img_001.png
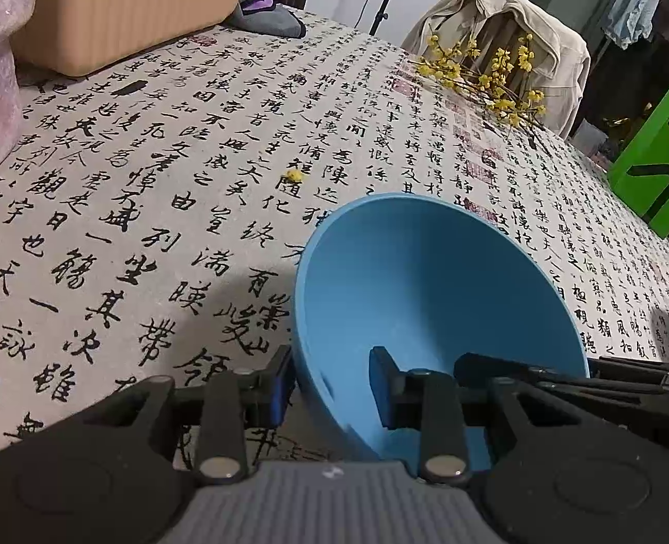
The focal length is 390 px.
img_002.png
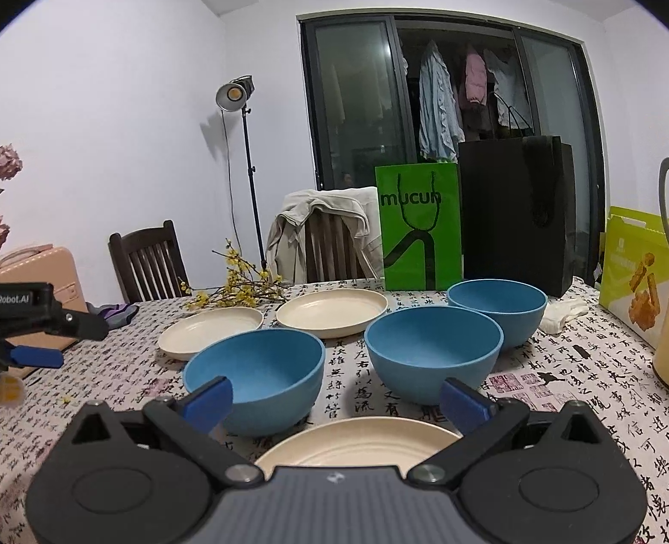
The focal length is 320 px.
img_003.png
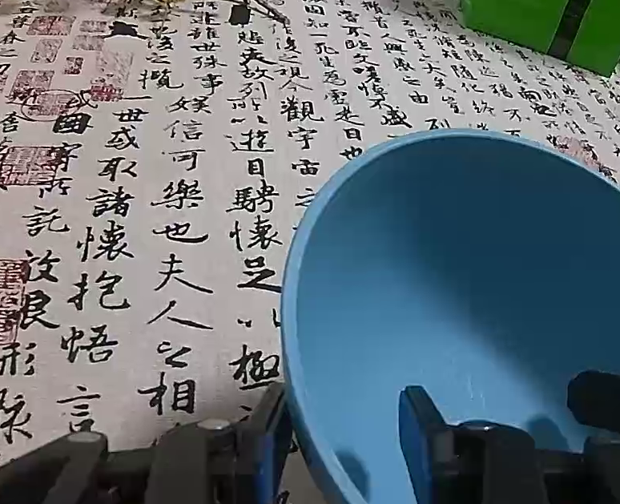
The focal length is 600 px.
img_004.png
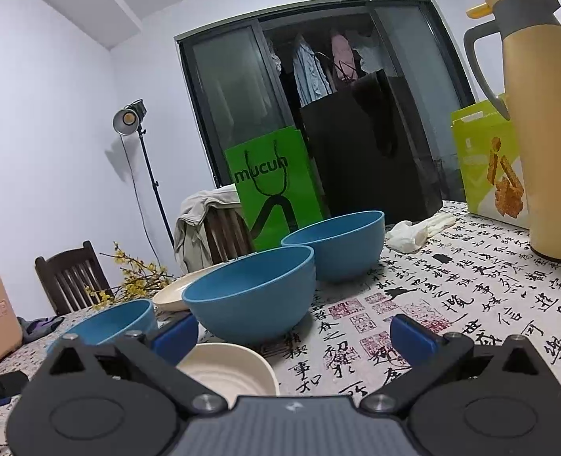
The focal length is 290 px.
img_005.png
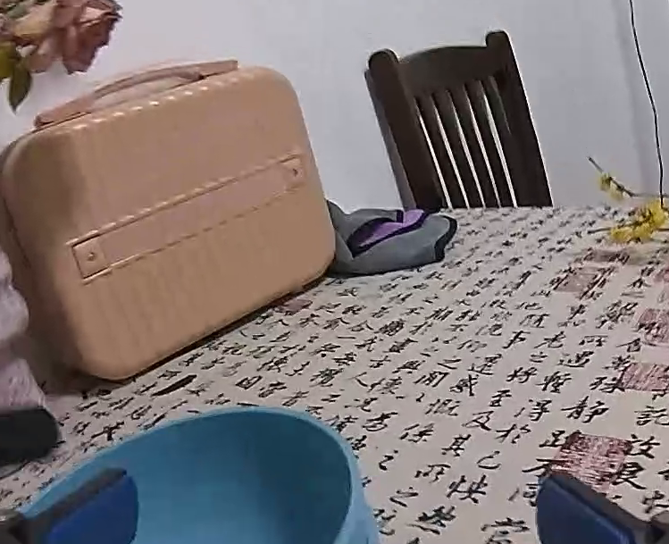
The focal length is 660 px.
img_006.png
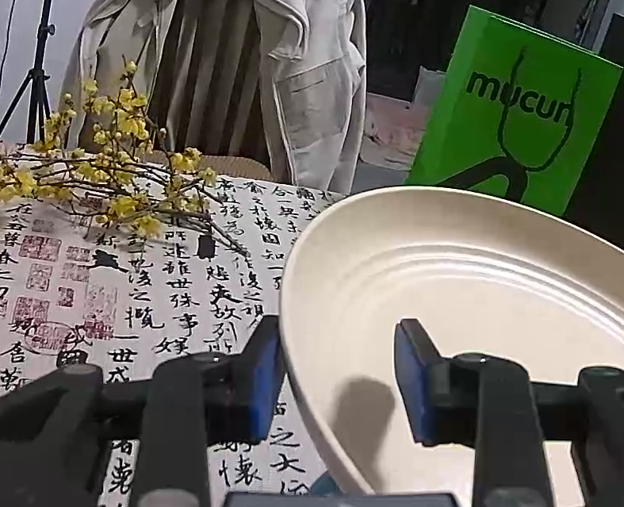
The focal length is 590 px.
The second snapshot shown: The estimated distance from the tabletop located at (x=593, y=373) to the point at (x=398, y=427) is 28.6 cm.
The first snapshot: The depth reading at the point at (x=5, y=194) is 18.9 cm.
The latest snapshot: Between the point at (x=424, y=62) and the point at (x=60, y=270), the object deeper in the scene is the point at (x=424, y=62).
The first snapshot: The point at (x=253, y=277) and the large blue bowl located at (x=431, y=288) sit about 10.2 cm from each other.
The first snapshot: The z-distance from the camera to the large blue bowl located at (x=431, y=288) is 21.5 cm.
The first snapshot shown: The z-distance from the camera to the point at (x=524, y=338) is 19.1 cm.
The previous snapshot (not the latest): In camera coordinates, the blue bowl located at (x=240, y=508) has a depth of 27.9 cm.
